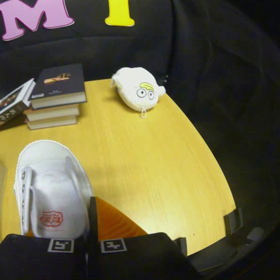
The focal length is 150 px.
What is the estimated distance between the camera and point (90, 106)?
520mm

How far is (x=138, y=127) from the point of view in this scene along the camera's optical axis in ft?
1.561

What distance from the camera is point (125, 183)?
0.340 metres

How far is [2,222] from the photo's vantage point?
0.626ft

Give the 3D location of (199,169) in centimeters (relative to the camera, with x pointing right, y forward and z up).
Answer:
(17.3, 39.9, -9.0)

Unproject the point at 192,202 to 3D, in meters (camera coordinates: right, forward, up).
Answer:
(0.141, 0.329, -0.166)

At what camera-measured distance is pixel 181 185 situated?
35.9 cm

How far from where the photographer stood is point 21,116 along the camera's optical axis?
0.429 metres

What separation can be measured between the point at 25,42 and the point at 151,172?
0.820 meters

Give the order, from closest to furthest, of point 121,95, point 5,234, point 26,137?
point 5,234 < point 26,137 < point 121,95

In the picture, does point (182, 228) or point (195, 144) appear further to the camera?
point (195, 144)

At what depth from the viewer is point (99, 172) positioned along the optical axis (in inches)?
13.66

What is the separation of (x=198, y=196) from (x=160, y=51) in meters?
0.912

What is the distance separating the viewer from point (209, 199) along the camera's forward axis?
1.105ft

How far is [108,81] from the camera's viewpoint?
0.665 meters

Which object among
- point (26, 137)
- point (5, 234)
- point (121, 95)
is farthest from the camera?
point (121, 95)

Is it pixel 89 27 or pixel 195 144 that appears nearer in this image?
pixel 195 144

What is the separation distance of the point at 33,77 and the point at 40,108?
0.444 meters

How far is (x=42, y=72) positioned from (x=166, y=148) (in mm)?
558

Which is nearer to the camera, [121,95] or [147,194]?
[147,194]

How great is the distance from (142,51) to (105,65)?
25.3 centimetres

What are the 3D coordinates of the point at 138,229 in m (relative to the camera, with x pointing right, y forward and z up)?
(0.005, 0.085, -0.067)

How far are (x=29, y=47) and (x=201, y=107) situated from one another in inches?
40.57
